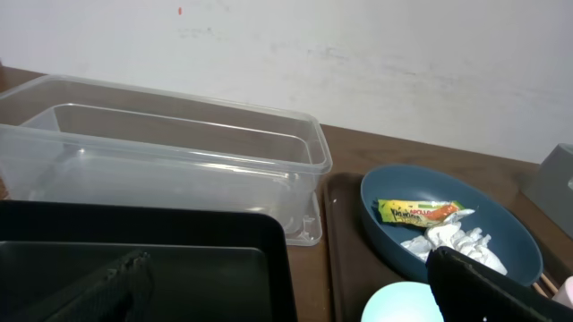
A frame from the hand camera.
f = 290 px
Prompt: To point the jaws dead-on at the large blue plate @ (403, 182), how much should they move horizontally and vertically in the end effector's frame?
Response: 165 mm to the right and 141 mm down

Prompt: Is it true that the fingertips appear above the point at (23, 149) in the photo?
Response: no

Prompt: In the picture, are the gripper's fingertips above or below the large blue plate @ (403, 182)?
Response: below

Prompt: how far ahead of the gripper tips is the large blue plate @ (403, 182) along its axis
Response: 292 mm

